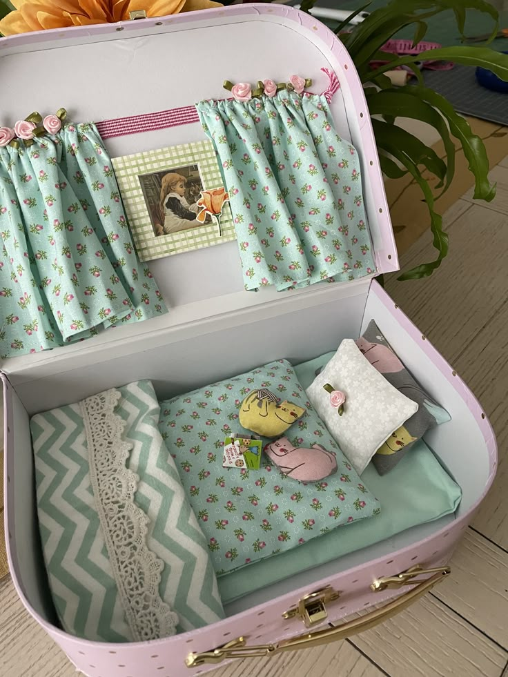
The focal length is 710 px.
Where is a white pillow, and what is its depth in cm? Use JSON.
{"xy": [359, 405], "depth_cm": 50.4}
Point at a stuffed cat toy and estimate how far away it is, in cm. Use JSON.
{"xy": [301, 460], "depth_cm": 47.4}
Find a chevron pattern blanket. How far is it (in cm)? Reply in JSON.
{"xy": [119, 521], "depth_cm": 44.5}
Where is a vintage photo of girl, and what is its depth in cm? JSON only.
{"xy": [173, 199], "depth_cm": 47.0}
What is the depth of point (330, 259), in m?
0.486
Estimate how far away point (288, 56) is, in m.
0.480
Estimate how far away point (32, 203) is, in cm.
43.8
